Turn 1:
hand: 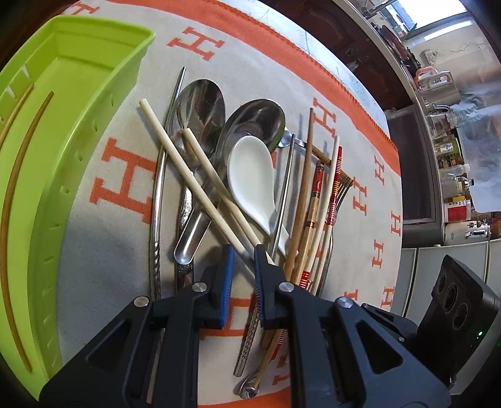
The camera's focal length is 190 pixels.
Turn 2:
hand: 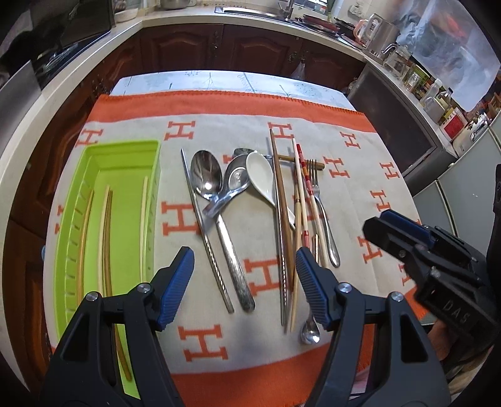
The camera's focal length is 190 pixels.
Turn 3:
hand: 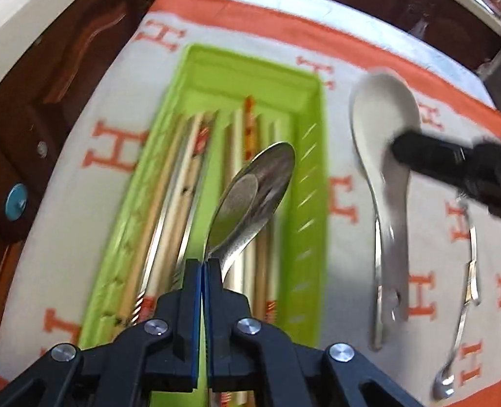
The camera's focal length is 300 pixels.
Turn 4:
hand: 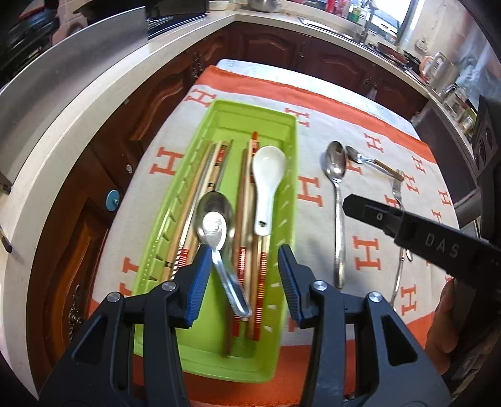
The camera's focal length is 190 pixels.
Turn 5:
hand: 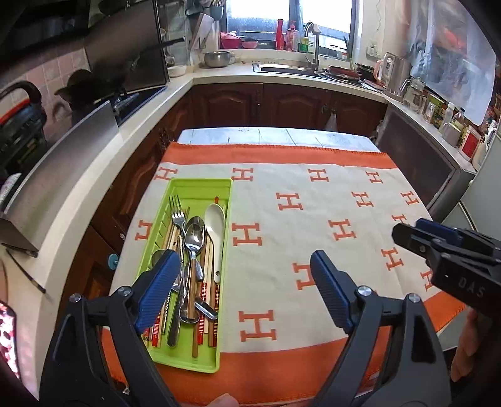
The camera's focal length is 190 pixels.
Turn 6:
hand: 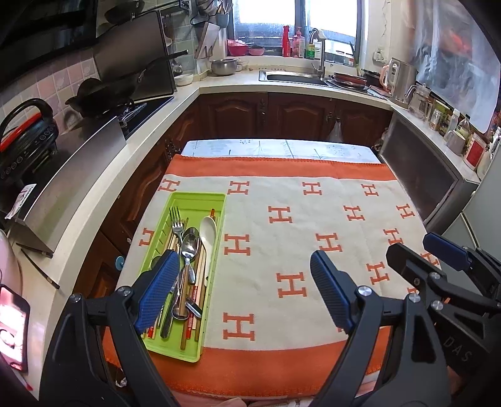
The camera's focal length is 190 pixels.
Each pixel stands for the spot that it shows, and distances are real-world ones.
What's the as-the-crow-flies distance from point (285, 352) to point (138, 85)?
879 mm

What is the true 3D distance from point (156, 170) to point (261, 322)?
519 mm

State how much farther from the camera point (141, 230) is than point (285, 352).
151 mm

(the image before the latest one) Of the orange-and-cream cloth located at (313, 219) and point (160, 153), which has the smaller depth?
the orange-and-cream cloth located at (313, 219)

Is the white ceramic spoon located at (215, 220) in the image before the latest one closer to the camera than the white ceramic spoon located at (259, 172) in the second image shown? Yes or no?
no

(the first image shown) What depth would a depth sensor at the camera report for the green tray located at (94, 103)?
64 mm

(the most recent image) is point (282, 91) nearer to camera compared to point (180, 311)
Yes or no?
no

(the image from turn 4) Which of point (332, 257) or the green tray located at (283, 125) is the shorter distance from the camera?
point (332, 257)

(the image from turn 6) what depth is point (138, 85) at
565 mm

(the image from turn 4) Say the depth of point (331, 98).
375 mm

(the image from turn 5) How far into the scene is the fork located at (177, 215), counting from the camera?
319 mm

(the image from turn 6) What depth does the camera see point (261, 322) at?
240 mm

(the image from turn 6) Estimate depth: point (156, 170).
561 mm

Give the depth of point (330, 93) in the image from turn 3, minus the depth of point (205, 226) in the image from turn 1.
171 mm

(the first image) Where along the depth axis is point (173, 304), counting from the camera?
69 mm

